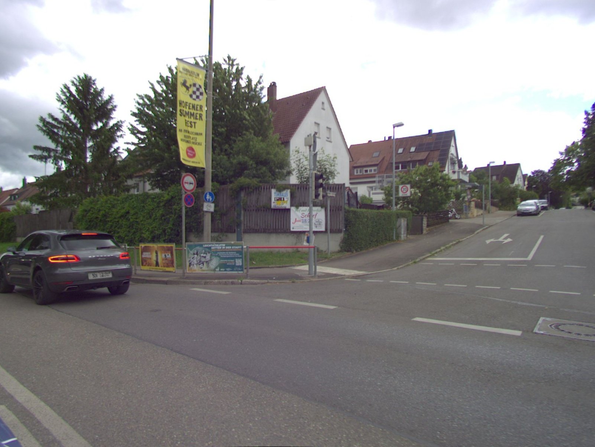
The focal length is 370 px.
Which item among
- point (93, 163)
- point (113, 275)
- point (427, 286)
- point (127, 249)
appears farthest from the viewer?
point (93, 163)

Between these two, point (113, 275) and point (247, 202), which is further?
point (247, 202)

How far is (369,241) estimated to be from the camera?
17.3m

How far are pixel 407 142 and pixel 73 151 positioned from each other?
142 feet

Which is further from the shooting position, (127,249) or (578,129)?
(578,129)

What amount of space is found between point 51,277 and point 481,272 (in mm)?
10539

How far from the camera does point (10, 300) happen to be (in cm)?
795

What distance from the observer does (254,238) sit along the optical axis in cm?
1598

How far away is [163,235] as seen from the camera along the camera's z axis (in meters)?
18.2

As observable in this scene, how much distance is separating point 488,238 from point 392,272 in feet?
36.9

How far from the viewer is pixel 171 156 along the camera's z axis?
20072 millimetres

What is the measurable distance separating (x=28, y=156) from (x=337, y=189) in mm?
28577

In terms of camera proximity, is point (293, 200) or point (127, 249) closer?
point (127, 249)

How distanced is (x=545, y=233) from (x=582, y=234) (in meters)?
1.52

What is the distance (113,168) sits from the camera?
31.0 meters

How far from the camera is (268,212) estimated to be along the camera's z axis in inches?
628

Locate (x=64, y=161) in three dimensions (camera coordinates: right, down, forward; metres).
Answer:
(-18.52, -4.79, 28.38)

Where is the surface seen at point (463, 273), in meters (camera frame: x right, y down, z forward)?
(4.57, 1.36, 10.61)

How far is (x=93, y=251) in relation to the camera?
271 inches

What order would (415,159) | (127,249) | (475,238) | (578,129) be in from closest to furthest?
1. (127,249)
2. (475,238)
3. (415,159)
4. (578,129)

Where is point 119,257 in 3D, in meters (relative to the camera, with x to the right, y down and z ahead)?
(-3.50, 0.64, 7.07)

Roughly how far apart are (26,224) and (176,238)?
24.0m

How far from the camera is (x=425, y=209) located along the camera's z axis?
27.0 metres
